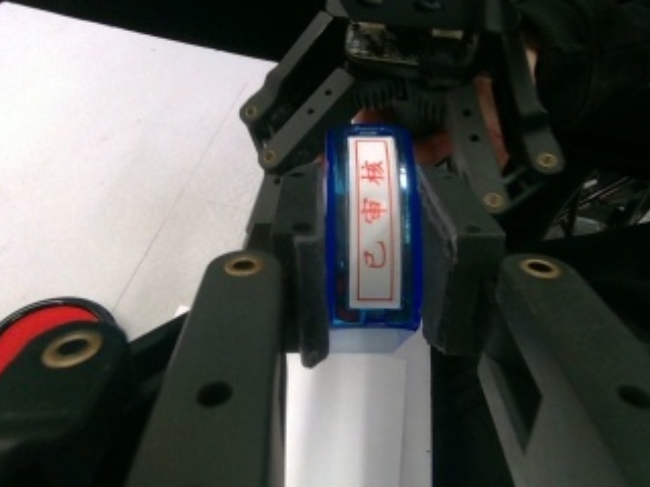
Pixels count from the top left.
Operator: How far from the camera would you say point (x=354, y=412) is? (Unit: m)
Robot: 0.248m.
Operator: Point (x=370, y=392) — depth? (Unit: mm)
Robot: 258mm.
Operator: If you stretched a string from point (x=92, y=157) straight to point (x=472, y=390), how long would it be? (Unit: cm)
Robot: 33.6cm.
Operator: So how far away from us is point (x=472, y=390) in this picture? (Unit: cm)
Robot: 26.6cm.
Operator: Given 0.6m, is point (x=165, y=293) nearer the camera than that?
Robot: Yep.
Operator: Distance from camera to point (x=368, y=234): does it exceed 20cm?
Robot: Nope.
